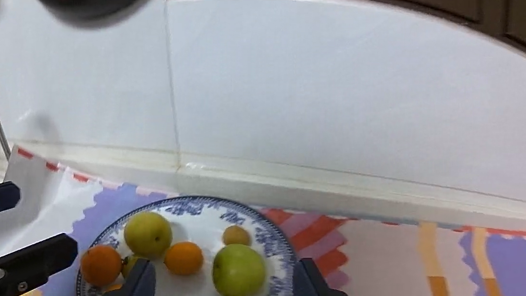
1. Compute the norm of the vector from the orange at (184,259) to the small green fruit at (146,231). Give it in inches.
I get 1.8 inches.
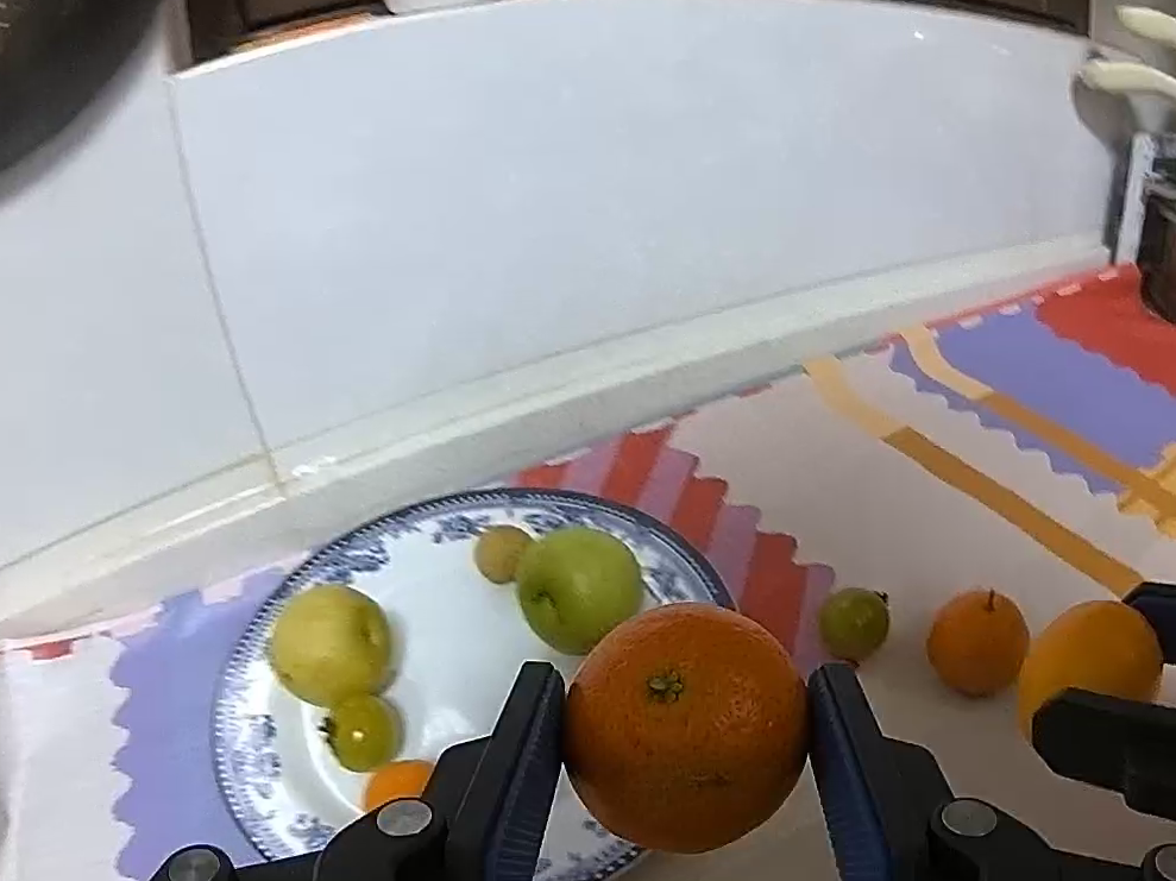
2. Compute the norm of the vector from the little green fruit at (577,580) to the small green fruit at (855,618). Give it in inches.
I get 4.1 inches.
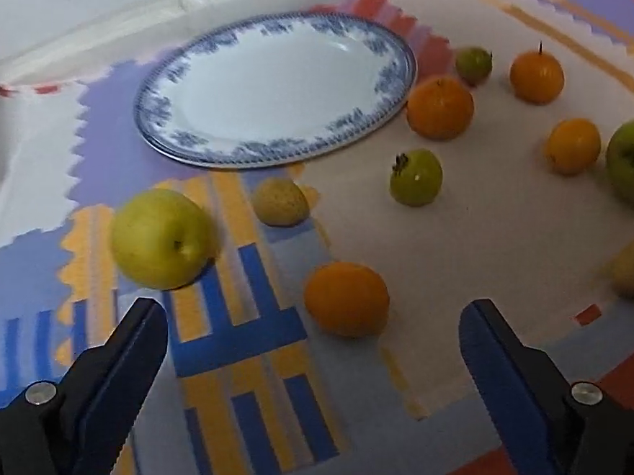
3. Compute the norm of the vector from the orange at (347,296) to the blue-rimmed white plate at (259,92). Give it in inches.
I get 8.0 inches.
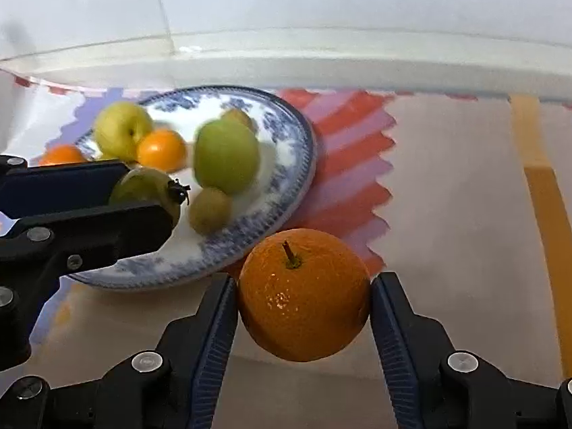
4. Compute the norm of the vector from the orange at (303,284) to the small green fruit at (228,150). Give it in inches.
I get 6.2 inches.
